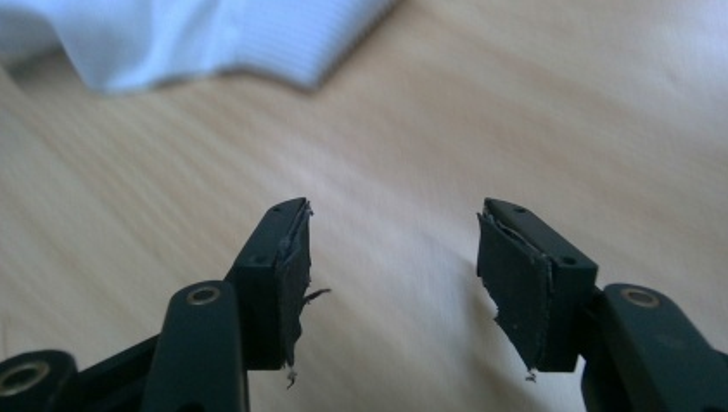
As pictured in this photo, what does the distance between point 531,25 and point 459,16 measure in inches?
1.30

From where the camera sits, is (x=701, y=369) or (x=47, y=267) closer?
(x=701, y=369)

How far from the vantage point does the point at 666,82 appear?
5.74 inches

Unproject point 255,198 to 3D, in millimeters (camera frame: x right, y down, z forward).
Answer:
(-44, -3, 153)

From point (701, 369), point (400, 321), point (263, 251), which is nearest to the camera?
point (701, 369)

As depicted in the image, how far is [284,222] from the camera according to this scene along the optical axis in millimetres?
87

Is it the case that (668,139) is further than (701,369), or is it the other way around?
(668,139)

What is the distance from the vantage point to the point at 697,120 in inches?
5.39

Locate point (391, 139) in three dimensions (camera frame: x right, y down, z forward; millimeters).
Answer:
(11, -27, 155)

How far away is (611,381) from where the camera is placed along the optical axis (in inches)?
2.48

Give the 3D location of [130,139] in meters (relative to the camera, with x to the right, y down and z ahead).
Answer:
(-0.112, -0.032, 0.179)

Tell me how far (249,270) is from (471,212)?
0.09m

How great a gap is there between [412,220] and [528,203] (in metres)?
0.04

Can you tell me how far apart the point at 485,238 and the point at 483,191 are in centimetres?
4.7

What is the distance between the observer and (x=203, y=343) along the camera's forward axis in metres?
0.06

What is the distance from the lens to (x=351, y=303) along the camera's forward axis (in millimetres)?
129

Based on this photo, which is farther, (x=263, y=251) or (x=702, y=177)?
(x=702, y=177)

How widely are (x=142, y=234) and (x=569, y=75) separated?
18.8 centimetres

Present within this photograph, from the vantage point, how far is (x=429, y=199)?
0.462ft

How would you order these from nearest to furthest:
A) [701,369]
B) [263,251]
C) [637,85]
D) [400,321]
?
[701,369], [263,251], [400,321], [637,85]

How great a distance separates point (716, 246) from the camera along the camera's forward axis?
0.12 m

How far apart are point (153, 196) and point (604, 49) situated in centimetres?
20.2

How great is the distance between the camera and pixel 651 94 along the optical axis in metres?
0.14
